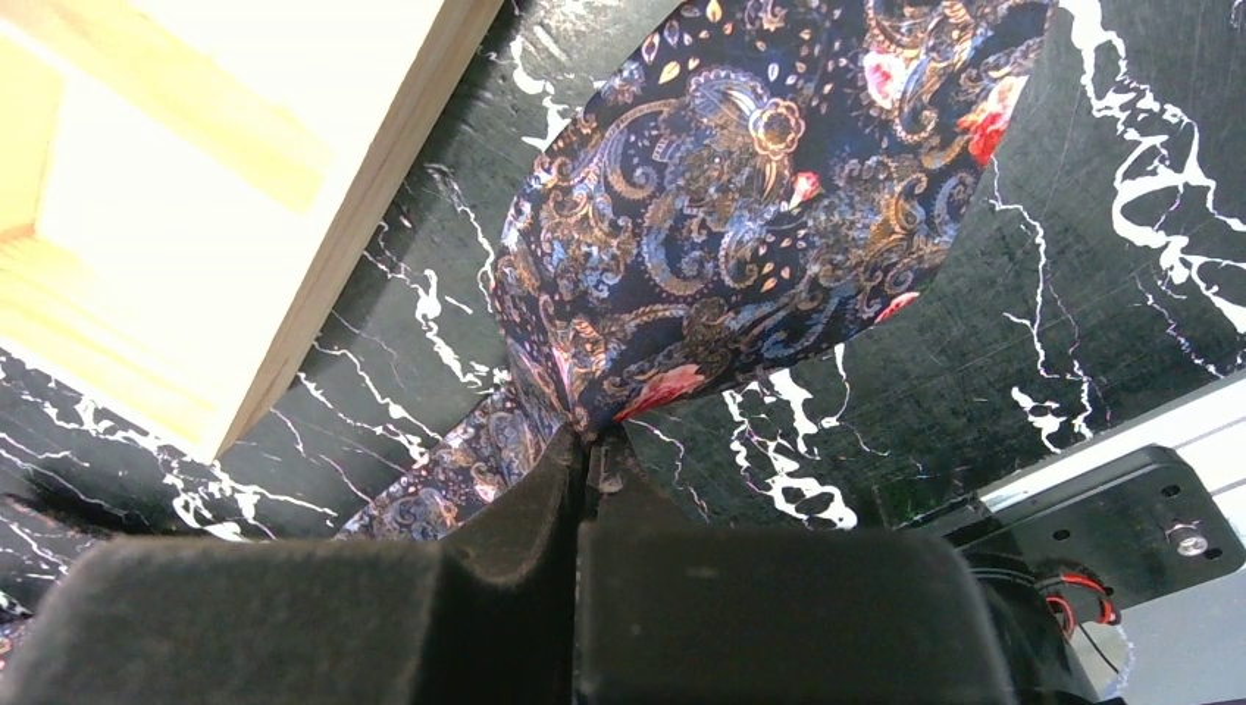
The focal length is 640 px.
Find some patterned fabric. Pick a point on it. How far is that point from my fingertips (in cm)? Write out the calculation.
Where the fingertips would meet: pixel (590, 434), depth ≈ 14.9 cm
Patterned fabric: pixel (738, 209), depth ≈ 11.3 cm
Forward = object depth - fingertip depth = 11.3 - 14.9 = -3.6 cm
Right of the fingertips ≈ 2.8 cm
Down from the fingertips ≈ -4.4 cm
Straight-line distance = √(forward² + right² + down²) = √((-3.6)² + 2.8² + (-4.4)²) = 6.3 cm
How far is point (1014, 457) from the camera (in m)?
0.246
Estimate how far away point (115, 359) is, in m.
0.234
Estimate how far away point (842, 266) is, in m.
0.119
